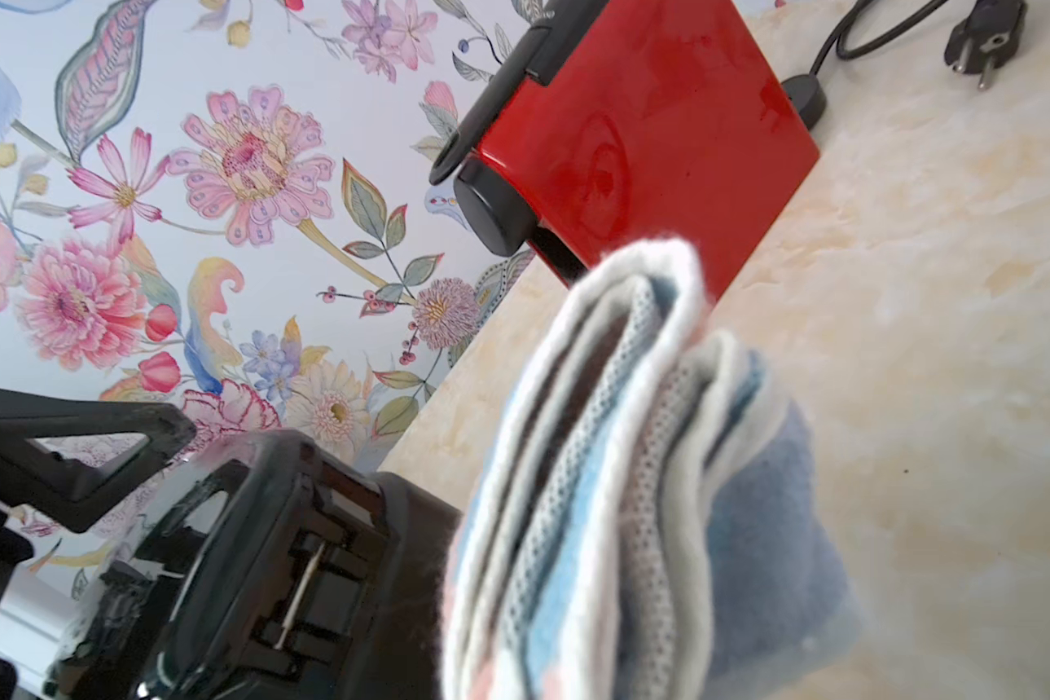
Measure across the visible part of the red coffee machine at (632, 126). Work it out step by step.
Physical size ≈ 21.1 cm
Endpoints: (518, 43), (769, 226)
Size in pixels = √((769 - 518)² + (226 - 43)²) = 311 px
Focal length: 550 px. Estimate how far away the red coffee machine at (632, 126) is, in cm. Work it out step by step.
Distance from the camera = focal length × physical size / size in pixels = 550 × 21.1 / 311 = 37.3 cm
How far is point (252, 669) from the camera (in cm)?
14.4
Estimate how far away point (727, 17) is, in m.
0.353
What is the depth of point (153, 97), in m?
0.529
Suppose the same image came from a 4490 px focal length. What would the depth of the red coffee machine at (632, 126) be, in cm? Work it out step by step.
Distance from the camera = focal length × physical size / size in pixels = 4490 × 21.1 / 311 = 304.6 cm
